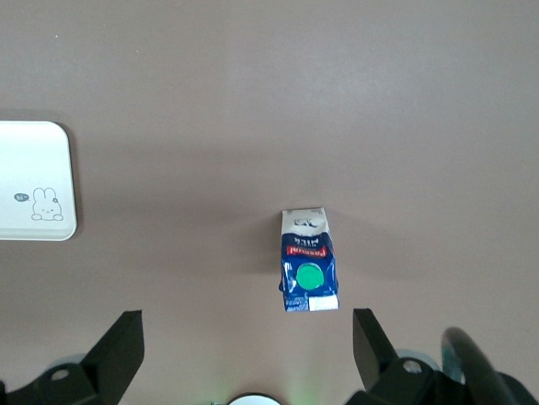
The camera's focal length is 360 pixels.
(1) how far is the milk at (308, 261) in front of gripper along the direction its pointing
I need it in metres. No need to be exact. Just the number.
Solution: 0.29
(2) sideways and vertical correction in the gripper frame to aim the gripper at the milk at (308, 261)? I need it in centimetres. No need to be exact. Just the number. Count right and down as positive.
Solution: [6, 7]
